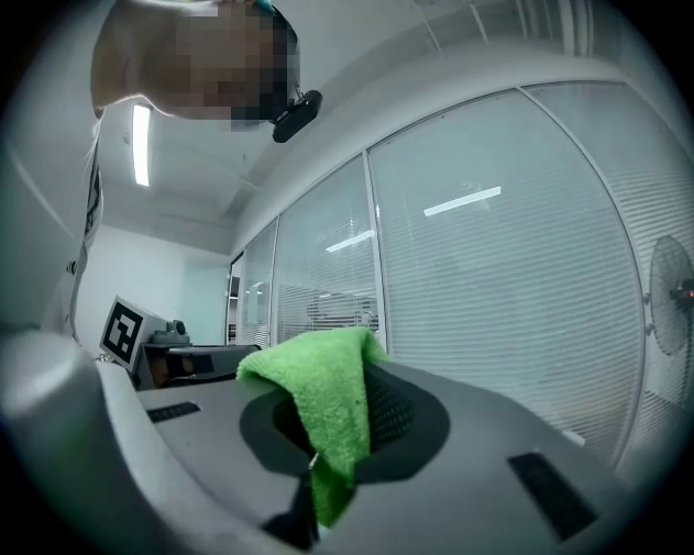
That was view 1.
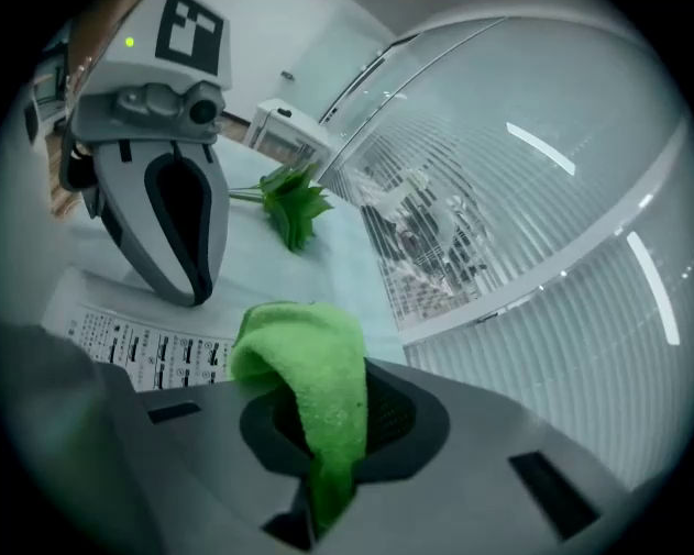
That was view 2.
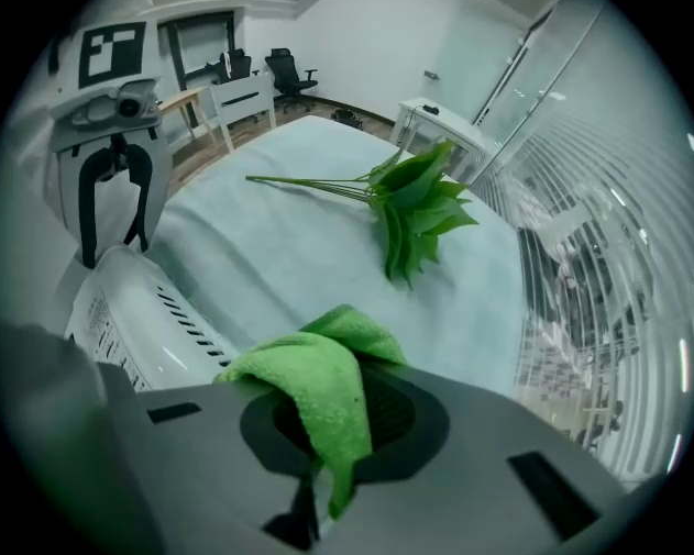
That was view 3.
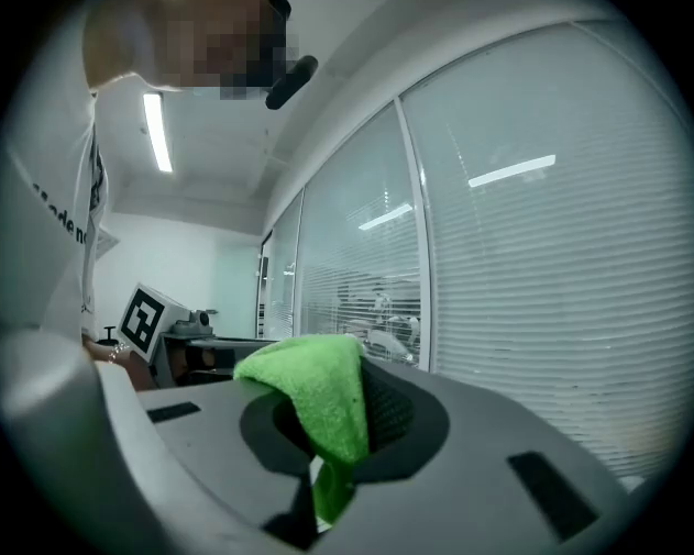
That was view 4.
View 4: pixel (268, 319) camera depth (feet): 6
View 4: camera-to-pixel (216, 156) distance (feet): 6
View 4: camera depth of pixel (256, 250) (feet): 10
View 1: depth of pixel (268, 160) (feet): 7
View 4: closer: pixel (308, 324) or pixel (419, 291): pixel (419, 291)
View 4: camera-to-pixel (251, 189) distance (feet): 9
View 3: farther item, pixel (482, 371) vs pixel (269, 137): pixel (269, 137)
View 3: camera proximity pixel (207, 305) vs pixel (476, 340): pixel (207, 305)
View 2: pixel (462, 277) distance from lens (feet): 1
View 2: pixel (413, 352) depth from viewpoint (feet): 1
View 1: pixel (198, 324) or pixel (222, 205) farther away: pixel (222, 205)
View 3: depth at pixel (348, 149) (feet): 1
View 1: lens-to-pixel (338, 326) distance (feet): 3
